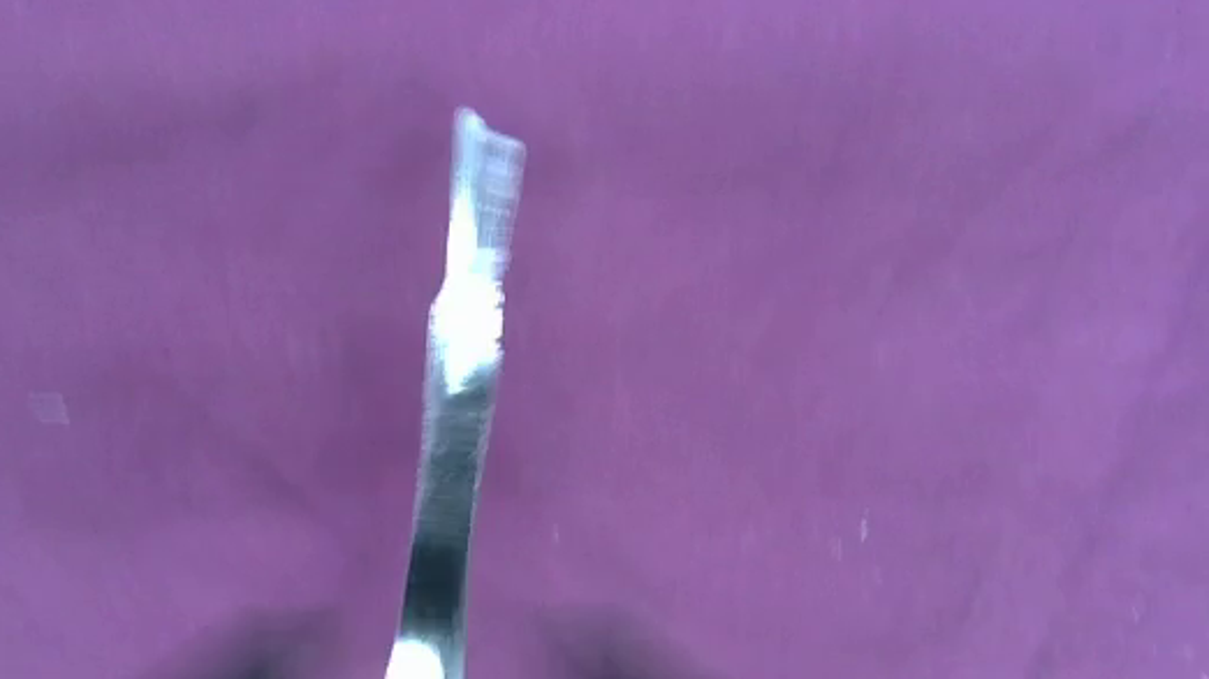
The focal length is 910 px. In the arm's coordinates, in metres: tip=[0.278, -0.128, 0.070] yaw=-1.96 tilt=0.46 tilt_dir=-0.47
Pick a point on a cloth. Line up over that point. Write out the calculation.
Cloth: at (89, 174)
Spot straight below the gripper: (433, 495)
Offset right in the picture: about -0.065 m
Offset up in the picture: about 0.065 m
Picture right, in the arm's axes = (cos(yaw), sin(yaw)) = (cos(-1.96), sin(-1.96)) = (-0.379, -0.925)
Picture up, in the arm's axes = (-sin(yaw), cos(yaw)) = (0.925, -0.379)
Move = offset right * picture right + offset up * picture up = -0.065 * (-0.379, -0.925) + 0.065 * (0.925, -0.379) = (0.085, 0.035) m
Target = tip + move = (0.278, -0.128) + (0.085, 0.035) = (0.363, -0.093) m
Length of the move = sqrt(0.085^2 + 0.035^2) = 0.092 m
Lined up before the move (within 0.02 m)? 0.092 >= 0.02, so no
